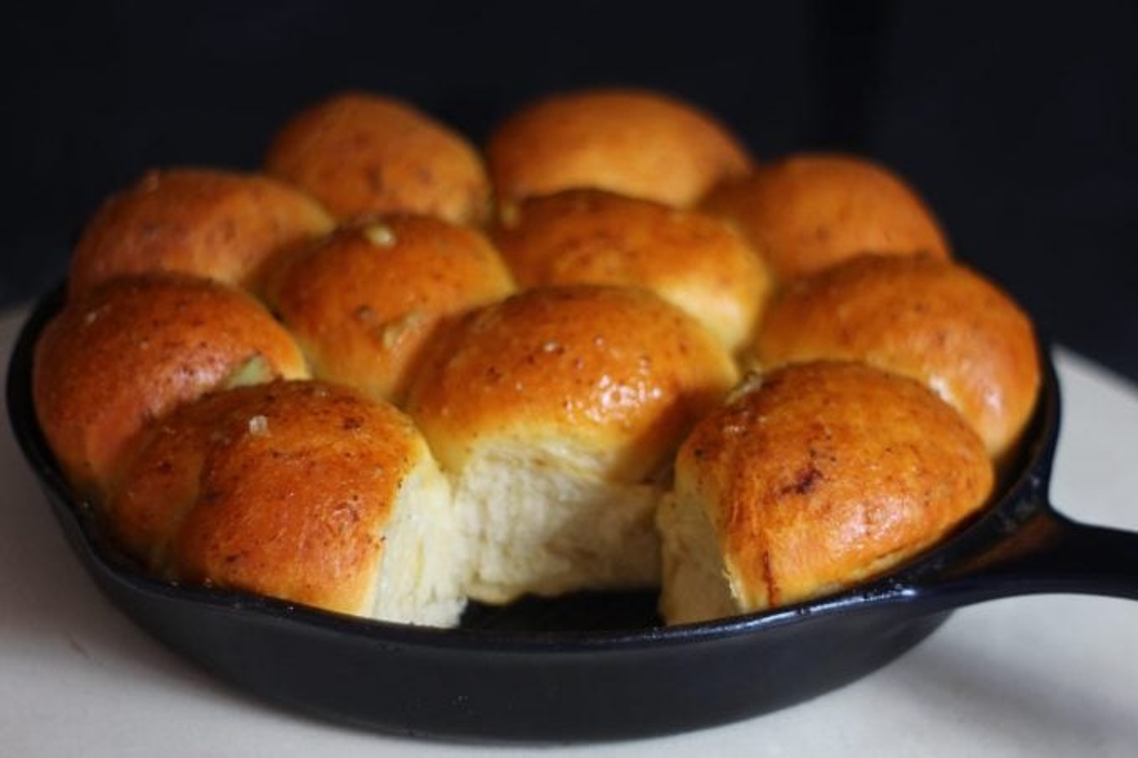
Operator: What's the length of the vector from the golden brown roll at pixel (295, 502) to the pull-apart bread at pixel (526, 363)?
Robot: roughly 0.072 m
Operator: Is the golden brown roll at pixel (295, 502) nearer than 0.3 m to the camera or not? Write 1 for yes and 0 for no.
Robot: 0
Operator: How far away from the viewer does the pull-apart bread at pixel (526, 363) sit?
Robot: roughly 0.559 m
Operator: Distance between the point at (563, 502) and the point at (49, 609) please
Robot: roughly 0.125 m
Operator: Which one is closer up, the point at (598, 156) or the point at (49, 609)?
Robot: the point at (49, 609)
